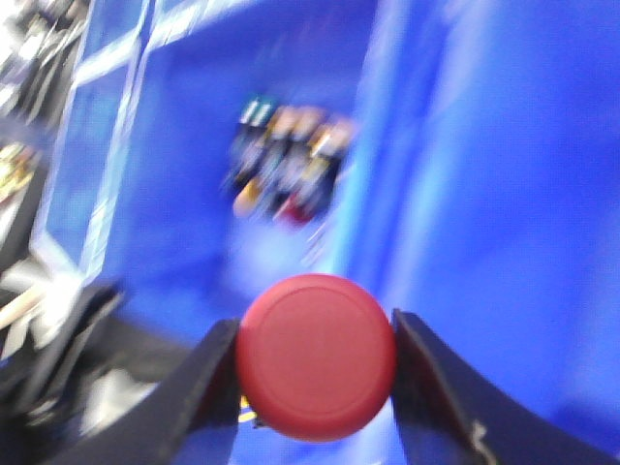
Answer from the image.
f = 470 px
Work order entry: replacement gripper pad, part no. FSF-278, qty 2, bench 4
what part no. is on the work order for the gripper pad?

Part no. FSF-278

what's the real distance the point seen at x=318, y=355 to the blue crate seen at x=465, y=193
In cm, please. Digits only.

12.3

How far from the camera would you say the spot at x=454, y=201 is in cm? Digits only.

19.4

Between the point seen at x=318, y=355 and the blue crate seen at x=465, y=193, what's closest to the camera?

point seen at x=318, y=355

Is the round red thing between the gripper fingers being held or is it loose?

It looks held between the two dark fingers.

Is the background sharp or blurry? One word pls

Blurry

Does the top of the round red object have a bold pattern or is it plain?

It looks plain red with no bold pattern.

